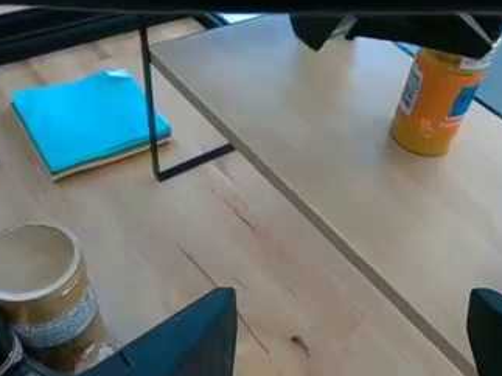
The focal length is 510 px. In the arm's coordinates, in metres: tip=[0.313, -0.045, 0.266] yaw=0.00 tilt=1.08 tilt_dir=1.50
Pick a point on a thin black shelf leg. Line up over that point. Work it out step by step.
Thin black shelf leg: at (154, 159)
Spot straight below the gripper: below the picture
Offset right in the picture ≈ -0.132 m
Offset up in the picture ≈ 0.318 m
Picture right, in the arm's axes = (cos(yaw), sin(yaw)) = (cos(0.00), sin(0.00)) = (1.000, 0.000)
Picture up, in the arm's axes = (-sin(yaw), cos(yaw)) = (0.000, 1.000)
Move = offset right × picture right + offset up × picture up = -0.132 × (1.000, 0.000) + 0.318 × (0.000, 1.000) = (-0.132, 0.318) m
New position = tip + move = (0.313, -0.045) + (-0.132, 0.318) = (0.181, 0.273) m
Length of the move = √((-0.132)² + 0.318²) = 0.344 m
Lined up already (within 0.02 m)? 0.344 ≥ 0.02, so no
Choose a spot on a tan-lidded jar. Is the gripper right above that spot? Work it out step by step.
Tan-lidded jar: at (30, 272)
Spot straight below the gripper: below the picture
Offset right in the picture ≈ -0.155 m
Offset up in the picture ≈ 0.114 m
Picture right, in the arm's axes = (cos(yaw), sin(yaw)) = (cos(0.00), sin(0.00)) = (1.000, 0.000)
Picture up, in the arm's axes = (-sin(yaw), cos(yaw)) = (0.000, 1.000)
Move = offset right × picture right + offset up × picture up = -0.155 × (1.000, 0.000) + 0.114 × (0.000, 1.000) = (-0.155, 0.114) m
New position = tip + move = (0.313, -0.045) + (-0.155, 0.114) = (0.158, 0.069) m
Length of the move = √((-0.155)² + 0.114²) = 0.192 m
Lined up (within 0.02 m)? 0.192 ≥ 0.02, so no
